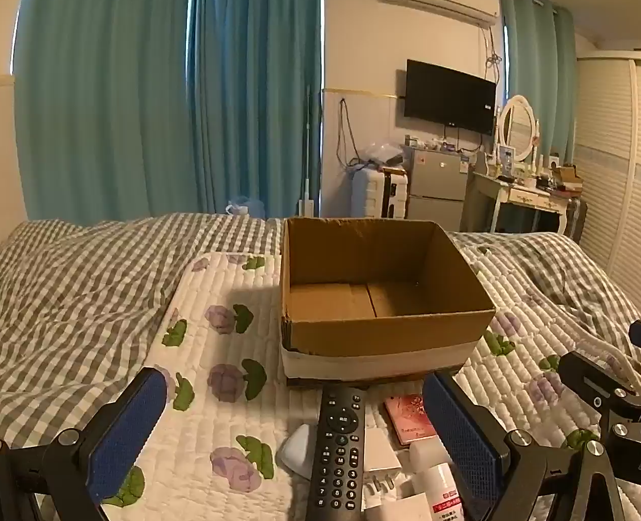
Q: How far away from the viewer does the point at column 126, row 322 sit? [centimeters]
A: 29.0
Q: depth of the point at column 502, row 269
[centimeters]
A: 44.7
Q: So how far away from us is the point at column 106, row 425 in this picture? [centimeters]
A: 5.9
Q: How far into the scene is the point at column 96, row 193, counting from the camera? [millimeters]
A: 1006
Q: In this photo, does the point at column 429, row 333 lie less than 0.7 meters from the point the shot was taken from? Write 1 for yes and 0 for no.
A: 1
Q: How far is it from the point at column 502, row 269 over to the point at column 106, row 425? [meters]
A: 0.527
